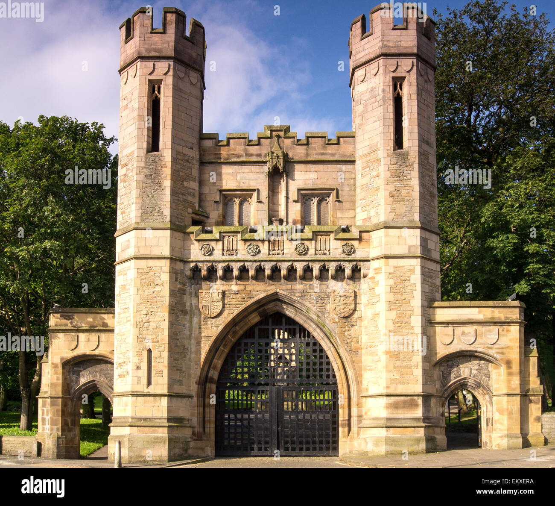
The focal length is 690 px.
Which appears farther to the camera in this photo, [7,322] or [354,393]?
[7,322]

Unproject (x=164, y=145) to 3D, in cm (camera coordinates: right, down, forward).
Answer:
(-344, -328, 2109)

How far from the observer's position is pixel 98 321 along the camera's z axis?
22.0 meters

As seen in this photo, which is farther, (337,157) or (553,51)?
(553,51)

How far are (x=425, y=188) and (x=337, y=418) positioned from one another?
7.44m

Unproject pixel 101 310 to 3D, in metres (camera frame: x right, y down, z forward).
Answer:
(-5.59, 1.82, 21.98)

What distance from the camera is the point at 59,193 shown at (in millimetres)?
28844

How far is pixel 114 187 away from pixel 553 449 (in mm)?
20758

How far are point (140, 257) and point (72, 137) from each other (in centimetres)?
1265

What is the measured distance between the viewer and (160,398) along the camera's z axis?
19.4m

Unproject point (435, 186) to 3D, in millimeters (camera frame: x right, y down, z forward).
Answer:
(4942, -2061, 21656)

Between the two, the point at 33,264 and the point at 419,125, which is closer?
the point at 419,125

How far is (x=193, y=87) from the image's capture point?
22078 millimetres

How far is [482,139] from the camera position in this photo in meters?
30.2

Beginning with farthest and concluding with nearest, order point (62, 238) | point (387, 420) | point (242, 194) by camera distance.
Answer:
point (62, 238) > point (242, 194) > point (387, 420)

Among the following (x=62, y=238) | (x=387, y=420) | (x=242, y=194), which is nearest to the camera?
(x=387, y=420)

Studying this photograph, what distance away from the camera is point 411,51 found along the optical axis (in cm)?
2142

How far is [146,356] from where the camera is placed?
64.3ft

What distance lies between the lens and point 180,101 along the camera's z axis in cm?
2156

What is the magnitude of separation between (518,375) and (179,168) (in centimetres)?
1173

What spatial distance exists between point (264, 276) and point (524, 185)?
35.7 ft

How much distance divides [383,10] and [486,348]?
10861 mm

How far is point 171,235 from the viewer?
20.5m
